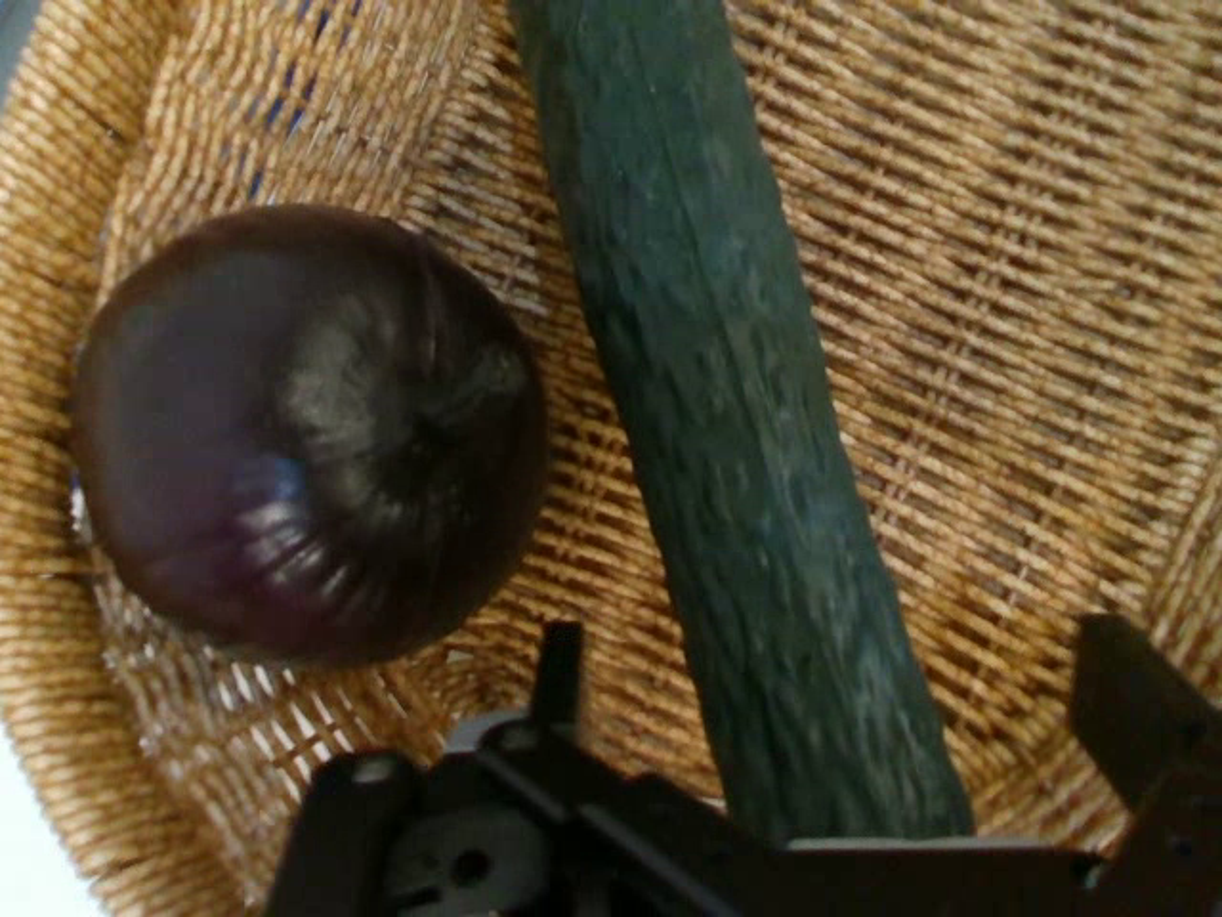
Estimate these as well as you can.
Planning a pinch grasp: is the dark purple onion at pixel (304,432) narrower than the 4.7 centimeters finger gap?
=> nope
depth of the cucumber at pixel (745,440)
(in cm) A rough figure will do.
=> 18
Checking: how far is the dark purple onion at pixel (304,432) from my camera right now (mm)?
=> 177
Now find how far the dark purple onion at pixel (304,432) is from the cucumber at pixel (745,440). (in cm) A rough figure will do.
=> 7
